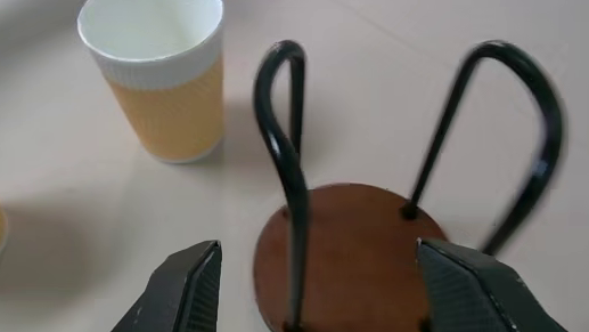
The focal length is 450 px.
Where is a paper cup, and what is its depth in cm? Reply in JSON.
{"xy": [152, 27], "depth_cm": 26.6}
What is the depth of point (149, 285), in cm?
7.7
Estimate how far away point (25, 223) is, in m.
0.26
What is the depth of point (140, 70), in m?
0.21
